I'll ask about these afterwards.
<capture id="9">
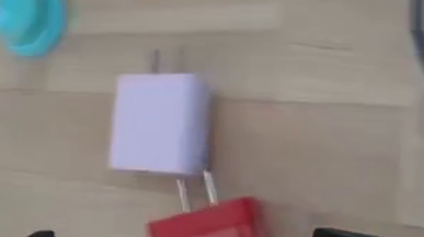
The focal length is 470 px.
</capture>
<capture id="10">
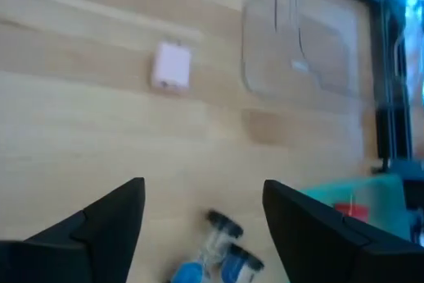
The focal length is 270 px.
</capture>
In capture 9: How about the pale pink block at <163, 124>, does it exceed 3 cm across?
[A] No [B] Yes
[B] Yes

